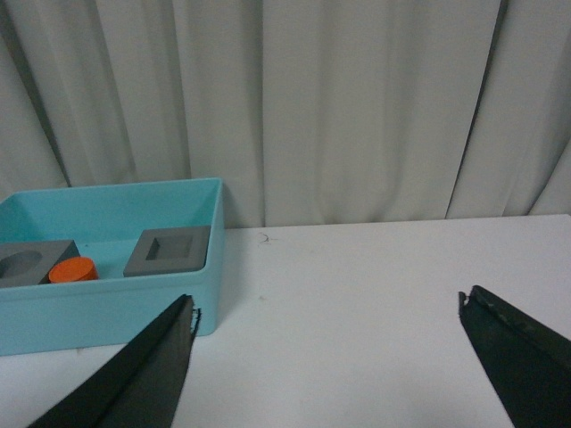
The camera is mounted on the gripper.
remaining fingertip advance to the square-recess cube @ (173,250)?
29.1 centimetres.
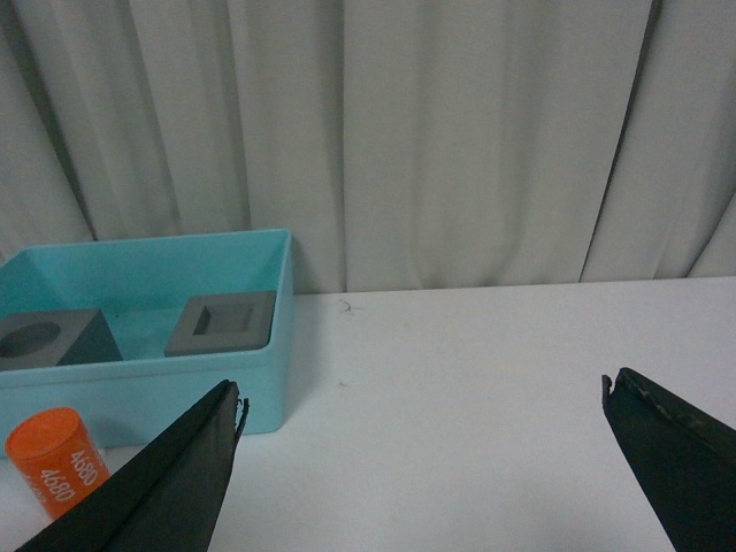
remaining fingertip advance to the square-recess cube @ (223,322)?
29.1 centimetres.
